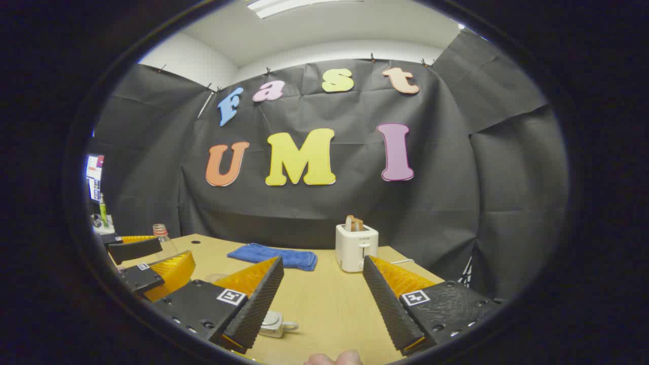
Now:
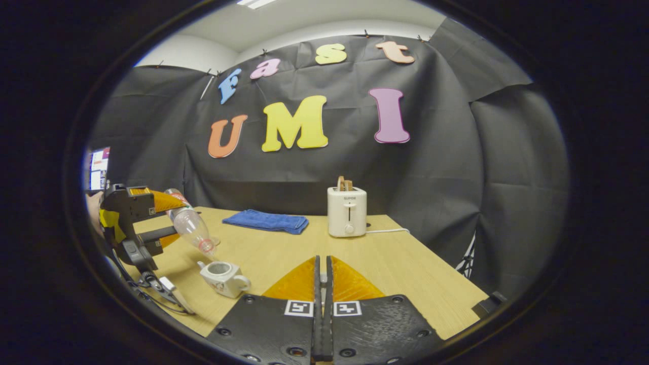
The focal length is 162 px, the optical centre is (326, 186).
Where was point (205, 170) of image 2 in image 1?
[202, 197]
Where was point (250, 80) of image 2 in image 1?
[252, 102]
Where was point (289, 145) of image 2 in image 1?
[295, 180]
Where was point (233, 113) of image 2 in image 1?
[234, 139]
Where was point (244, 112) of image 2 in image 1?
[246, 138]
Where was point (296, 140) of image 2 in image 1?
[303, 176]
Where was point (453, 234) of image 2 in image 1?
[451, 258]
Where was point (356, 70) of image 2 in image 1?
[363, 101]
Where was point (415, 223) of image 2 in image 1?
[417, 252]
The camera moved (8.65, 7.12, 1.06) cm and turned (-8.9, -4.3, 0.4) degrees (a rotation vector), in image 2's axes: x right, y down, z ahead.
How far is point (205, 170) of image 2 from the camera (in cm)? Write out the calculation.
In image 1: (202, 197)
Lens distortion: too large to triangulate
Depth by eye ≈ 83.1 cm
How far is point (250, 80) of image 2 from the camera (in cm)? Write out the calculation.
In image 1: (252, 102)
Lens distortion: too large to triangulate
Depth by eye ≈ 81.1 cm
